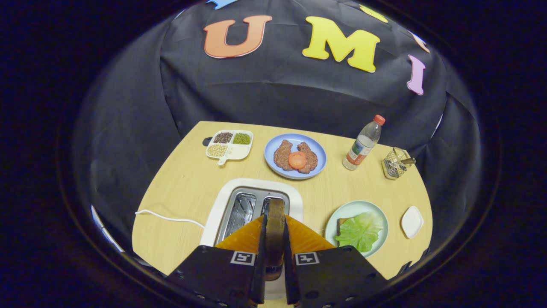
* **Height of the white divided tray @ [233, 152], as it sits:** 2.3 centimeters
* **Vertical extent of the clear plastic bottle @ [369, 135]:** 23.0 centimeters
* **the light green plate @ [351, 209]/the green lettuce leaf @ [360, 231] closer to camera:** the green lettuce leaf
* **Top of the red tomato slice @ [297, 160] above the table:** 3.0 centimeters
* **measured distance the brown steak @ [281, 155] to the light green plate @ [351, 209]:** 28.9 centimeters
